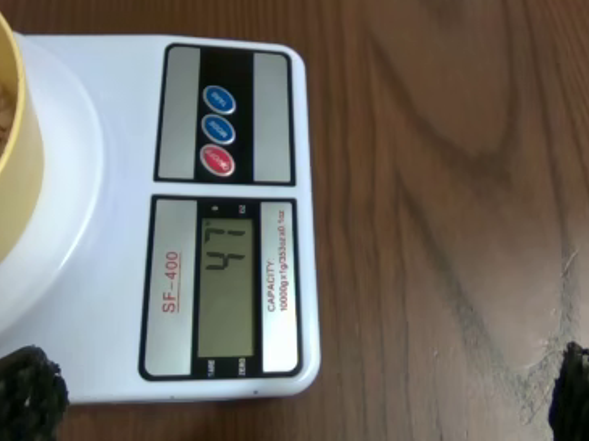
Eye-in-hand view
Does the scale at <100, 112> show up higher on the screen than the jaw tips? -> Yes
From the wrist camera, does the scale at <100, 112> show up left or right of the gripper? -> Left
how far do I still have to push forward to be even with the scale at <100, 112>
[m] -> 0.136 meters
